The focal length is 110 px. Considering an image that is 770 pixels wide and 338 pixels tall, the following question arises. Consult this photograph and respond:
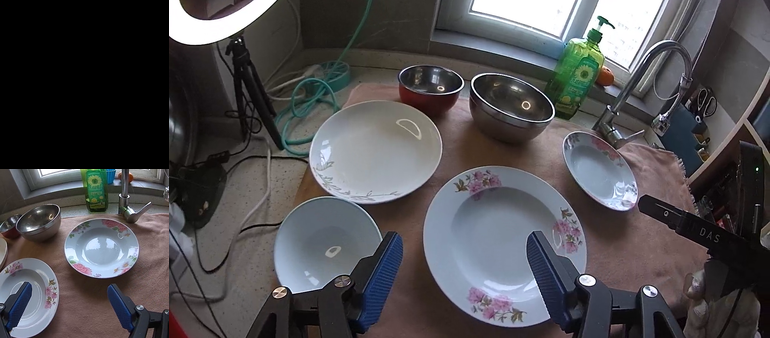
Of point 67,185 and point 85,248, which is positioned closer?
point 85,248

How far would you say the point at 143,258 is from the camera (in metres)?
0.256

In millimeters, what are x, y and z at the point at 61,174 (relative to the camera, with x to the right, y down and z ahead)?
(-102, -411, 462)

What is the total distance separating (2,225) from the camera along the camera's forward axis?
0.342 metres

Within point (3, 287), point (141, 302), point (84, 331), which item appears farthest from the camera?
point (3, 287)

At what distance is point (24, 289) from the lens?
0.088 m

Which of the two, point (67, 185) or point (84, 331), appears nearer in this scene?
point (84, 331)

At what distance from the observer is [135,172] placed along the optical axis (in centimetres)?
45.8

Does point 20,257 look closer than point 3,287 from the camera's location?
No

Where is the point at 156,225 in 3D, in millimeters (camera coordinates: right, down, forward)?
(249, -92, 313)

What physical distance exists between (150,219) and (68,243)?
0.305 m

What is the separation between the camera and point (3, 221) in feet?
1.734

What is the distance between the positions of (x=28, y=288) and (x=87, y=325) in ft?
0.511

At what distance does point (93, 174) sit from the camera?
0.303m

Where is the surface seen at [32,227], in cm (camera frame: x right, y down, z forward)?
(-16.4, -8.4, 32.1)

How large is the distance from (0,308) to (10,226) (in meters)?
0.415

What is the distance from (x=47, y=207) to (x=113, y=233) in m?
0.226

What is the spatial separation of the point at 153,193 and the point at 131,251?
41.5 centimetres

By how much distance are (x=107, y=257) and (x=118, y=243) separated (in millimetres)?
52

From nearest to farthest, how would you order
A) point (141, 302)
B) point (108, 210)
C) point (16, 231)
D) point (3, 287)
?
point (141, 302)
point (3, 287)
point (16, 231)
point (108, 210)

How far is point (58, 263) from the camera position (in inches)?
10.72

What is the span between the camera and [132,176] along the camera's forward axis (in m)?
0.390

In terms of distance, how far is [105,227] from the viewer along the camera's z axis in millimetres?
303
